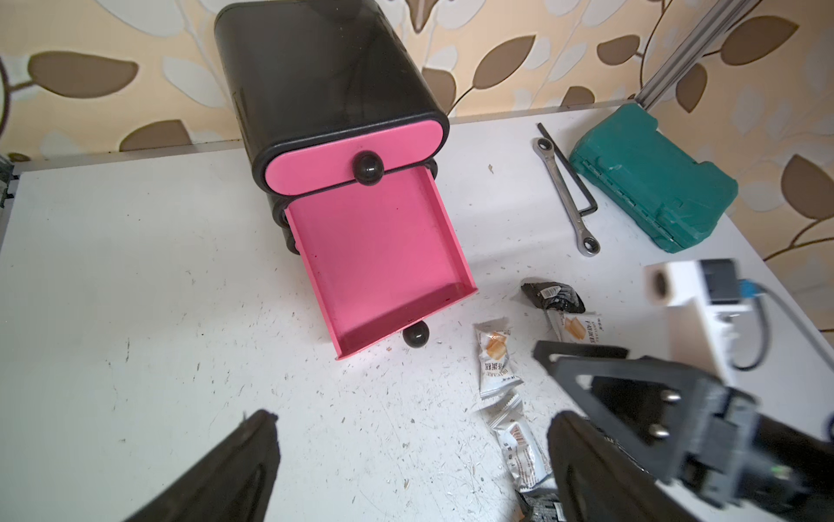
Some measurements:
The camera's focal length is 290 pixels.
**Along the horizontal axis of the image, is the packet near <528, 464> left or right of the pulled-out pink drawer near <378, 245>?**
Right.

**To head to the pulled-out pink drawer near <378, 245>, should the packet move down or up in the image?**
Up.

